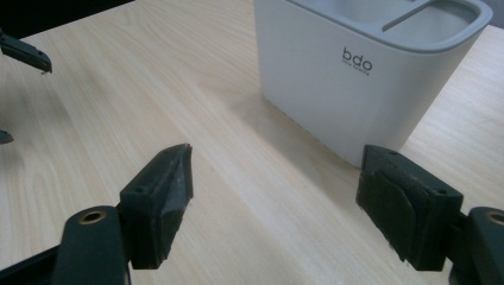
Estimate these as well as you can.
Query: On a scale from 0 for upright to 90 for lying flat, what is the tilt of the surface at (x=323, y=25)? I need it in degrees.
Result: 3
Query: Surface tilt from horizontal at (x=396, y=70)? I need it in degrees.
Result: 86
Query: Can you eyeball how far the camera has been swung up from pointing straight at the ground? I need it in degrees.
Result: 38
